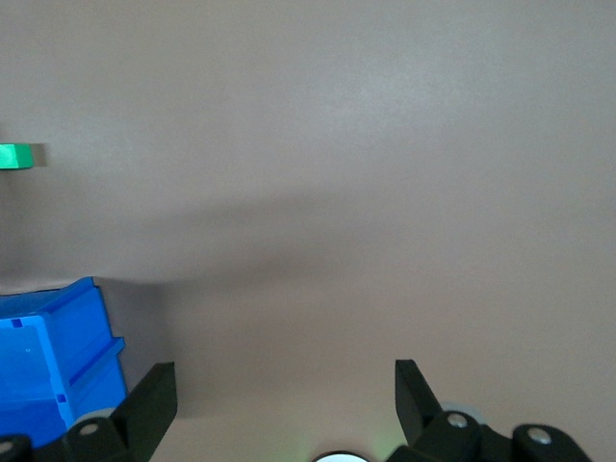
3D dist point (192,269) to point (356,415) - 0.387 metres.
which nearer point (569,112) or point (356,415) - Point (569,112).
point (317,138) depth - 0.549 metres.
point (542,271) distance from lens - 0.578 metres.
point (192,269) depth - 0.611 metres.
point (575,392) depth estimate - 0.624 metres.
